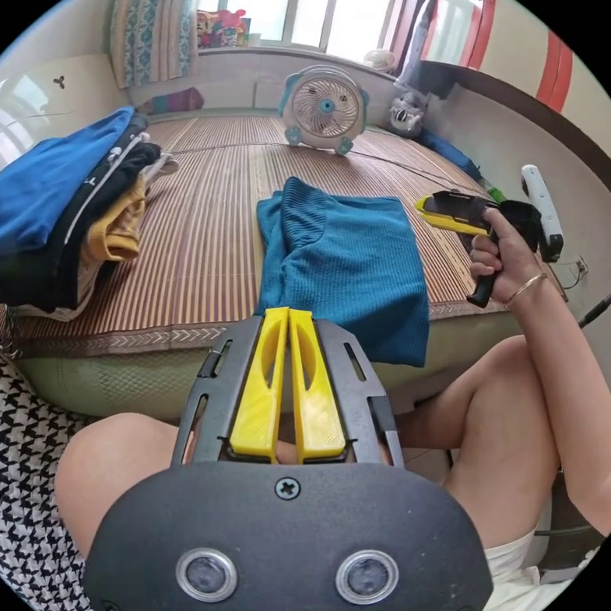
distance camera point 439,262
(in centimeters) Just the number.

43.5

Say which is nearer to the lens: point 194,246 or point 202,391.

point 202,391

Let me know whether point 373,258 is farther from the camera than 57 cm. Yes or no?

no

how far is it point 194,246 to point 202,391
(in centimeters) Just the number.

32.4

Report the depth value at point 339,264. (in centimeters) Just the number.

34.8

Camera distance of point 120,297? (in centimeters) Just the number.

25.7

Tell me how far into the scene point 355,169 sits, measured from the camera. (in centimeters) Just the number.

63.6

